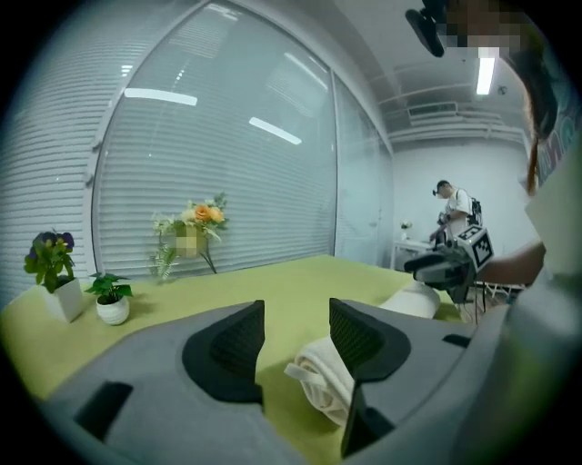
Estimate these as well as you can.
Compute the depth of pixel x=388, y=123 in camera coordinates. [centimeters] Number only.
197.6

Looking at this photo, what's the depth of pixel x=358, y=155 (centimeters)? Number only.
108.3

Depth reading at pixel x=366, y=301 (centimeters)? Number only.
28.4

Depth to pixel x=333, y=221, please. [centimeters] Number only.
85.7

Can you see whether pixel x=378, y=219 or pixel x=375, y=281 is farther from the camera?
pixel x=378, y=219

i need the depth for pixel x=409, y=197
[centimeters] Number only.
205.2

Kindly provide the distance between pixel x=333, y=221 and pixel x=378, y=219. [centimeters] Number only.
107.5

